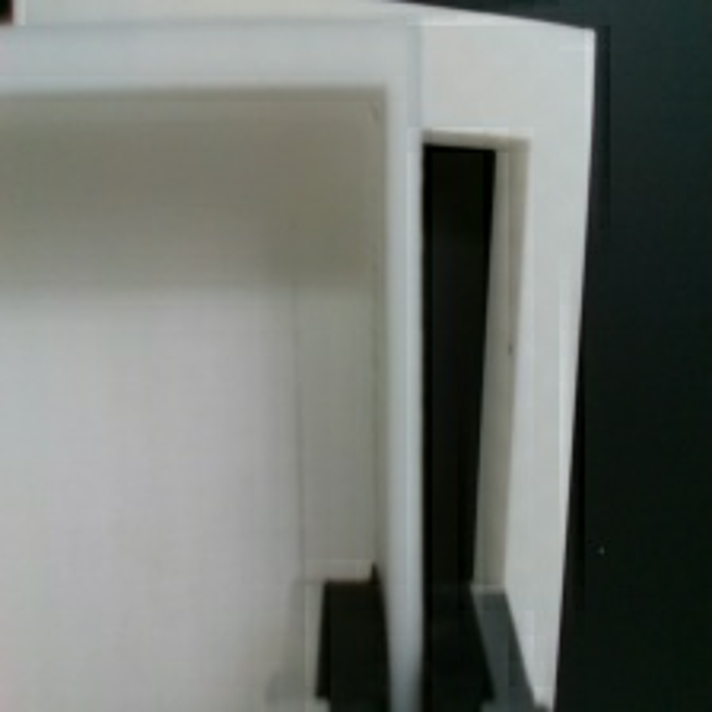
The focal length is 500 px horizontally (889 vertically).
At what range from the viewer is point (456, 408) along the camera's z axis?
0.194 m

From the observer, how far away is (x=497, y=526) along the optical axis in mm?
175

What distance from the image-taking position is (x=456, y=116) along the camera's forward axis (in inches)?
6.06

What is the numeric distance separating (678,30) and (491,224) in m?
0.082

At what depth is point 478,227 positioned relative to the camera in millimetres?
189

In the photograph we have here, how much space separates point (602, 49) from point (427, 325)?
3.40 inches

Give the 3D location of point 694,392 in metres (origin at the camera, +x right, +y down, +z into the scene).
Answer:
(0.134, 0.010, 0.202)

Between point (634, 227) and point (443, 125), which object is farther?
point (634, 227)

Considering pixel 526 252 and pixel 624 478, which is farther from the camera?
pixel 624 478

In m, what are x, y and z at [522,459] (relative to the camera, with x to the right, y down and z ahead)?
(0.053, 0.020, 0.165)

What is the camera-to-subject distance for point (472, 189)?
0.614 ft

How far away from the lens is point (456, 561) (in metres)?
0.199

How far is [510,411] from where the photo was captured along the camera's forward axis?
16.7cm

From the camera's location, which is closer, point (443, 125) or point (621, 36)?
point (443, 125)

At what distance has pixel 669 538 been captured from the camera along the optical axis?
0.207 meters

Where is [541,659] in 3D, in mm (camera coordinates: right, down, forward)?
(62, 59, 172)

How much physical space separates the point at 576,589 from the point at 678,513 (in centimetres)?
4.6

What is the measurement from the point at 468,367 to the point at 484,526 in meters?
0.034

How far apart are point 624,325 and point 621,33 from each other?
2.44 inches

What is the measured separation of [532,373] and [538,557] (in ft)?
0.117

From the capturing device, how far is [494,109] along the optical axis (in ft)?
0.508
